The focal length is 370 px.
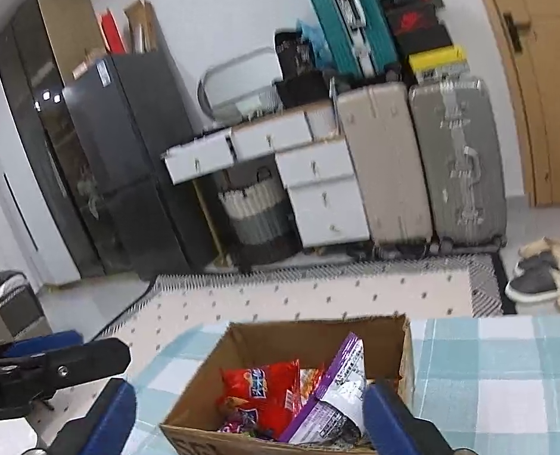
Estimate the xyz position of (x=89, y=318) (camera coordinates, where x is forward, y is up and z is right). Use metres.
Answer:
(2.296, -0.612, -1.351)

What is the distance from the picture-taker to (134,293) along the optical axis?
2440 mm

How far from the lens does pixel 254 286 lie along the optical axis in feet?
6.493

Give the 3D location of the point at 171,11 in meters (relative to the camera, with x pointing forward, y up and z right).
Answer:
(2.224, 1.584, -0.716)

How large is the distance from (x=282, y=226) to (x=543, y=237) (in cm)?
149.1

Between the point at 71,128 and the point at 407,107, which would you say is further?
the point at 71,128

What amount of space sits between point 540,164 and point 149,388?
2.314m

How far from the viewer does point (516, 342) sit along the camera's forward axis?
0.390 metres

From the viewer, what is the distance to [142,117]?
2.154m

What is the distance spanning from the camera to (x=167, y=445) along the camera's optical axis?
398mm

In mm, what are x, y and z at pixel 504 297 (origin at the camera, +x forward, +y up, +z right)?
(1242, -234, 896)

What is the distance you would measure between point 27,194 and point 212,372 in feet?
11.322

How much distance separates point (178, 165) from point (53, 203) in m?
1.579

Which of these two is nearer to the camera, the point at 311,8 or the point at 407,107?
the point at 407,107

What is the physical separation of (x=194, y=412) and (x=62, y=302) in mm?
3135

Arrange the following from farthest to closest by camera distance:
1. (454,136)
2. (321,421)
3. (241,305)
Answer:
(241,305)
(454,136)
(321,421)

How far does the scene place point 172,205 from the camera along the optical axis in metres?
2.262

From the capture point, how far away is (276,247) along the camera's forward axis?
2.173 meters

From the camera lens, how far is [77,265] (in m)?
3.021

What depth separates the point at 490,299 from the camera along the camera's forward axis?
1261mm

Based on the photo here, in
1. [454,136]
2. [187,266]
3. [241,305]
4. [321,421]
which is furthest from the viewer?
[187,266]

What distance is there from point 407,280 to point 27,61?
127.99 inches

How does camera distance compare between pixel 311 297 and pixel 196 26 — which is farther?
pixel 196 26
